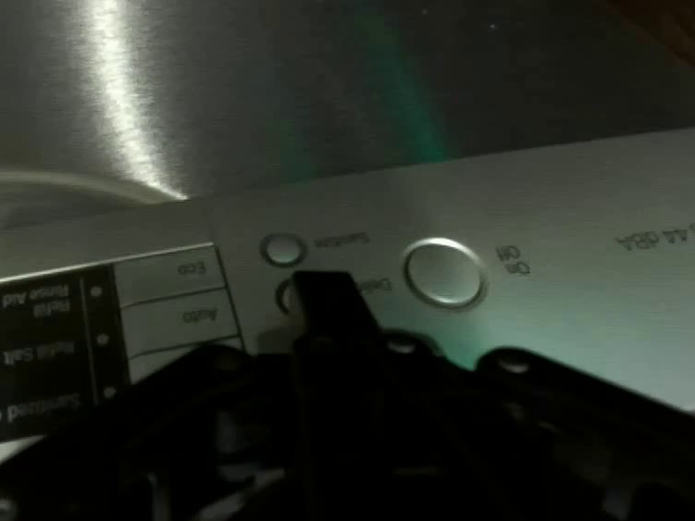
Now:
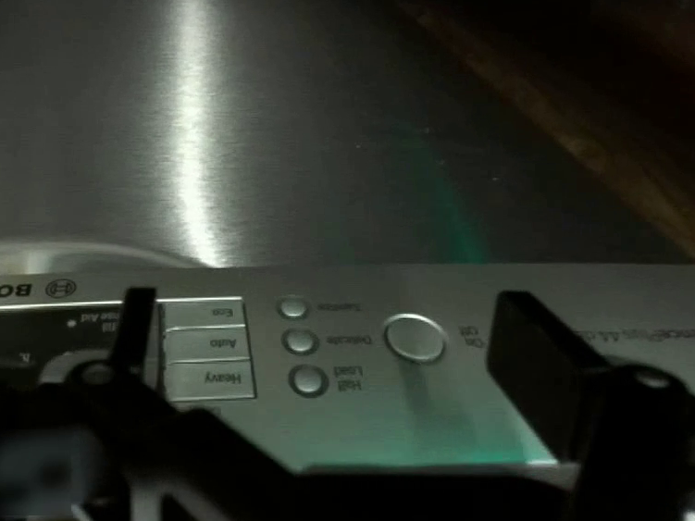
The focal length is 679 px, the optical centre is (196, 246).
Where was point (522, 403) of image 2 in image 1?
on the gripper
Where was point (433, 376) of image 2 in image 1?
[474, 324]
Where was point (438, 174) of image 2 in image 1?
[422, 27]
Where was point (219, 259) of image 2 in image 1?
[173, 180]
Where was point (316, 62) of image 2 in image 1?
out of view
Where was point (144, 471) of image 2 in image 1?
on the gripper
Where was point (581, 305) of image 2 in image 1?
[635, 197]
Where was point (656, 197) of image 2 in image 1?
[672, 28]
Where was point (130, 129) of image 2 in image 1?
[30, 1]
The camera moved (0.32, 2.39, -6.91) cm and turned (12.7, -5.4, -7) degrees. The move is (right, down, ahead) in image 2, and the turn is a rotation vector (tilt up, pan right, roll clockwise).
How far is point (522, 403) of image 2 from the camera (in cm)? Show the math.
In image 1: it moves with the camera, so can't triangulate
Estimated depth ≈ 15.0 cm
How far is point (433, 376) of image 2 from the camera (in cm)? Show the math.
In image 1: (474, 324)
Lens distortion: small
Without the rotation = (474, 324) rotated by (-12.7, 5.4, 7) degrees = (549, 533)
Disparity in y = 533 − 376 = 157 px
Pixels from centre = 533 − 246 = 287 px
Depth = (focal length × move down − pixels from centre × move ahead) / disparity = (679 × 2.39 − 287 × (-6.91)) / 157 = (1622.81 − (-1983.17)) / 157 = 3605.98 / 157 = 23.0 cm
